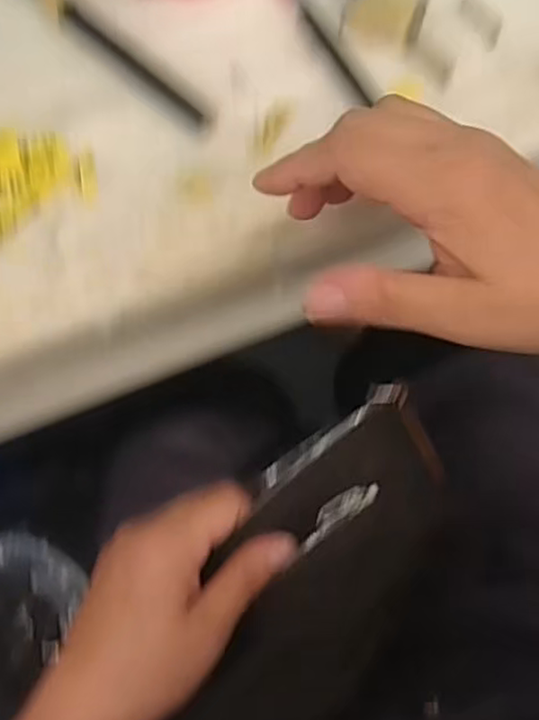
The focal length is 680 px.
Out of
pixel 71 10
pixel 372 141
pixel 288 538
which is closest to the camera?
pixel 372 141

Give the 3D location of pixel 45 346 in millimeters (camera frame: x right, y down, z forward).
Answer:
(-104, -6, 324)

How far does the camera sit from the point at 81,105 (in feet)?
1.11

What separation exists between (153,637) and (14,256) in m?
0.18

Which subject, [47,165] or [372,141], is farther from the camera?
[47,165]

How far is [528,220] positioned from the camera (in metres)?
0.23

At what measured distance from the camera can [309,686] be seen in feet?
1.05

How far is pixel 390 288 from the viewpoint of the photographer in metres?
0.23

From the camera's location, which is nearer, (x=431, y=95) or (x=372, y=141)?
(x=372, y=141)

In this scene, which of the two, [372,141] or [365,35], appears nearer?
[372,141]

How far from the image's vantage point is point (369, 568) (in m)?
0.34

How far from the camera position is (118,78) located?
0.34 meters

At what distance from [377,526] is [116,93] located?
253 millimetres

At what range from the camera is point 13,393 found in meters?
0.35

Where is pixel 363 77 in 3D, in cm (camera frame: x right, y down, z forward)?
(4.8, -14.2, 33.9)

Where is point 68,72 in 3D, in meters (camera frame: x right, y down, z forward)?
(-0.099, -0.143, 0.344)

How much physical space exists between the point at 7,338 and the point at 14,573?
1.635ft

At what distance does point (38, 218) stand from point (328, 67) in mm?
162

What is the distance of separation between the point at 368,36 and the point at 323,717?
33.5 centimetres

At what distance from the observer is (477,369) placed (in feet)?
1.60

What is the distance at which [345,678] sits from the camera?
32.2cm

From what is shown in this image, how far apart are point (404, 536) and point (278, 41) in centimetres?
26.0

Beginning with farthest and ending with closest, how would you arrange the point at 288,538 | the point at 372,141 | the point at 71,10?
the point at 71,10 → the point at 288,538 → the point at 372,141
